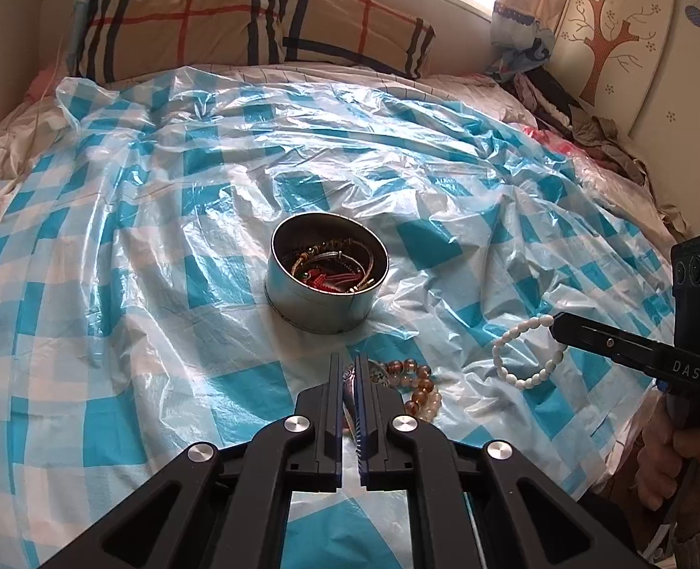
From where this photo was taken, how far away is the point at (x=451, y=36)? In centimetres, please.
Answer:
It's about 92.3 cm away.
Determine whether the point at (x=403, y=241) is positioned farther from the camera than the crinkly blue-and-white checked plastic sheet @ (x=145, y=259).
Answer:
yes
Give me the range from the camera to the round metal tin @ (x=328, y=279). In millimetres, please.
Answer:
It's about 263 mm away.
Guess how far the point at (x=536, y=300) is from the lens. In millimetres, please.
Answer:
The camera is 334 mm from the point at (x=536, y=300).
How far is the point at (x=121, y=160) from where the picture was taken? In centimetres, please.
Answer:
It's 32.8 cm away.
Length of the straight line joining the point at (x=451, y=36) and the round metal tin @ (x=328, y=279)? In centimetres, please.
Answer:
129.3 cm
